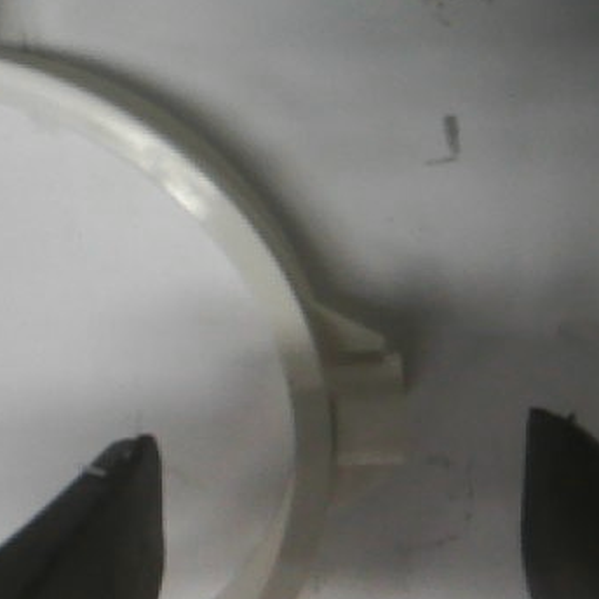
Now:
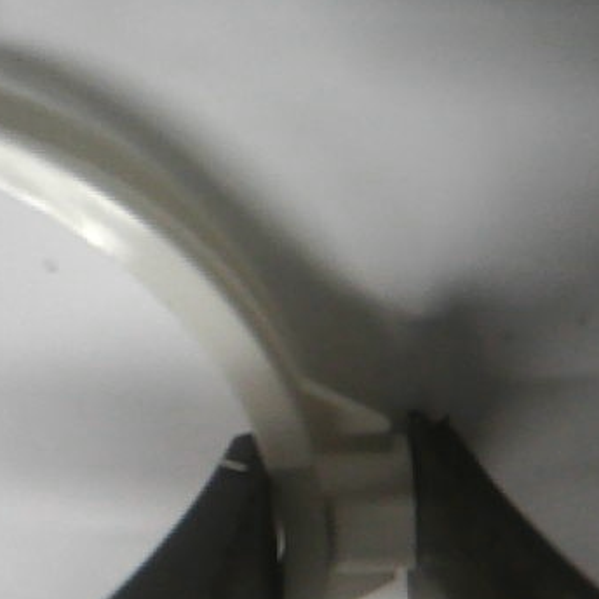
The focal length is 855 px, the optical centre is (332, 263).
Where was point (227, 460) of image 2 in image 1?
on the gripper
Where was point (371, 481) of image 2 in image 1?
moved
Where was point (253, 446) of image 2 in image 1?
on the gripper
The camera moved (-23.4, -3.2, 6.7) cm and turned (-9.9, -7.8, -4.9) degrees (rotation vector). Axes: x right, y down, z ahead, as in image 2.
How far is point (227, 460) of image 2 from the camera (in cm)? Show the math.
Same point in image 1: it moves with the camera, so can't triangulate
Estimated depth ≈ 10.4 cm
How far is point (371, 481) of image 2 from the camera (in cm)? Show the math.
Same point in image 1: it moved, so can't triangulate
Estimated depth ≈ 11.2 cm
